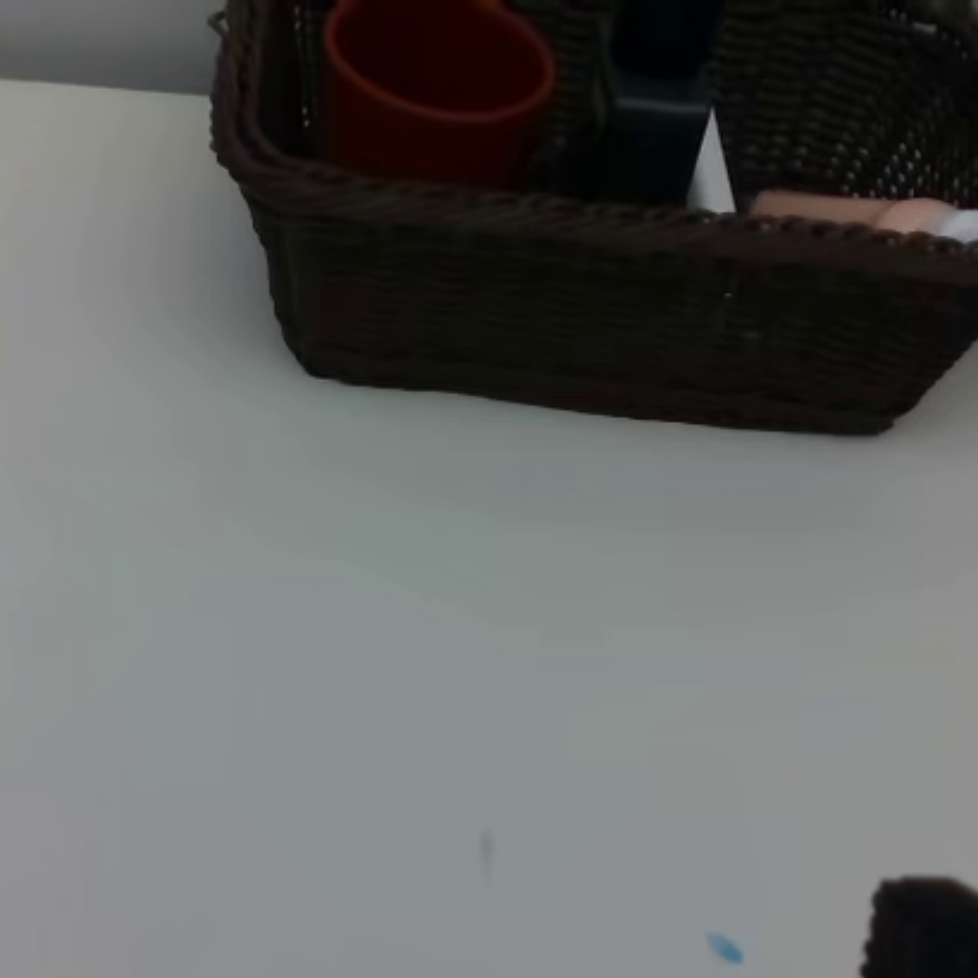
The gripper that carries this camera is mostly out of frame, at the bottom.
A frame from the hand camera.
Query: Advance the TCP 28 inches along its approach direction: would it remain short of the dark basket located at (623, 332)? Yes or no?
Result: no
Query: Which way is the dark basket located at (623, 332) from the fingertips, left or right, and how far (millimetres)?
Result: right: 92 millimetres
